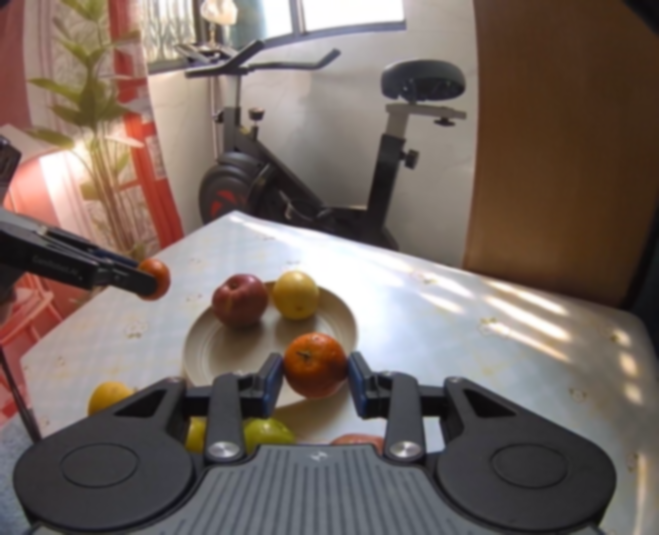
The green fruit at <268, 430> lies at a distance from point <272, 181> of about 90.7 cm.
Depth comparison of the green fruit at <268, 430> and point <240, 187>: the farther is point <240, 187>.
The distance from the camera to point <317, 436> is 25.5 cm.
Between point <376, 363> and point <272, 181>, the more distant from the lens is point <272, 181>.
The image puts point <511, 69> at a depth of 26.3 cm.
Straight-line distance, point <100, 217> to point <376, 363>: 82.4 cm.
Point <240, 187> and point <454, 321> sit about 93.1 cm from each other.
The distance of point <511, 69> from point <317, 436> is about 49.1 cm.
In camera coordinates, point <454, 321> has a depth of 35.5 cm.
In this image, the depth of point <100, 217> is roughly 70.0 cm.
